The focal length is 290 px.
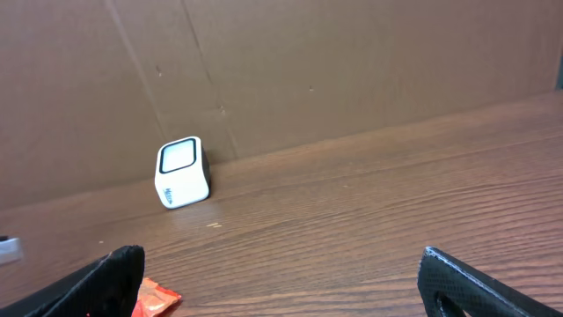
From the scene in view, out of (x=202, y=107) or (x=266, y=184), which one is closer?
(x=266, y=184)

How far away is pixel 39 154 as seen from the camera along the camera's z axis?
0.692 meters

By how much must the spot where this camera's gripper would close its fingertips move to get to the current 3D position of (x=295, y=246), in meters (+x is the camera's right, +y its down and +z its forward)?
(0.021, 0.080, 0.269)

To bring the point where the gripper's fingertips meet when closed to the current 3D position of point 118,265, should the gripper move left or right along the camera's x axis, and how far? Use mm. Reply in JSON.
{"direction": "left", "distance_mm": 47}

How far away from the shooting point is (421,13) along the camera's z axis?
0.519 metres

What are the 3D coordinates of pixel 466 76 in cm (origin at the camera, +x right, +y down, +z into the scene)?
(37.3, -16.1, 56.2)

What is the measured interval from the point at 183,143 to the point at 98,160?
27.1 cm

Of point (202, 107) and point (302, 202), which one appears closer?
point (302, 202)

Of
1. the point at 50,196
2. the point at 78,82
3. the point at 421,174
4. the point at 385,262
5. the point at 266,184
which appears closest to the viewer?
the point at 385,262

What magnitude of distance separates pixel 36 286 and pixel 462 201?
617 mm

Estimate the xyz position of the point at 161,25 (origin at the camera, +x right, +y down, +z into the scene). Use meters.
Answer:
(-0.229, -0.255, 0.552)

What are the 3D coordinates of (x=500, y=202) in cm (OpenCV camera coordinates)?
(26.8, 5.4, 34.2)

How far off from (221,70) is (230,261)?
381mm

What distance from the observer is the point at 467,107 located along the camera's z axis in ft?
1.934

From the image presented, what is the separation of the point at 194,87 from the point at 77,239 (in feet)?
1.194

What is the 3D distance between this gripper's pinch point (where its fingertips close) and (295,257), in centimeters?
26.8

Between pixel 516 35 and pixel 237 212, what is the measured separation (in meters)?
0.604

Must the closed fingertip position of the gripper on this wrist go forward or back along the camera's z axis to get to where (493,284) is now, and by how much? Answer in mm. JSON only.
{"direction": "back", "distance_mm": 29}

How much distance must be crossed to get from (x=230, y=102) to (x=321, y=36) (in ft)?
0.749

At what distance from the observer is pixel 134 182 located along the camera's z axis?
69.5cm

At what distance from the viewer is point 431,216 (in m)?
0.351

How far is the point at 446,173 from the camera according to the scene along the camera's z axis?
417mm

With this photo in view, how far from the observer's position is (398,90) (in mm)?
581

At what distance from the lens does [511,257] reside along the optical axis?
0.274 m

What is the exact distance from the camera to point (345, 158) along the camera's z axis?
1.772ft

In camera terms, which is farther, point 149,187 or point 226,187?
point 149,187

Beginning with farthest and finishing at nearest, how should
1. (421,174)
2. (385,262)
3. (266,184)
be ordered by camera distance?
(266,184), (421,174), (385,262)
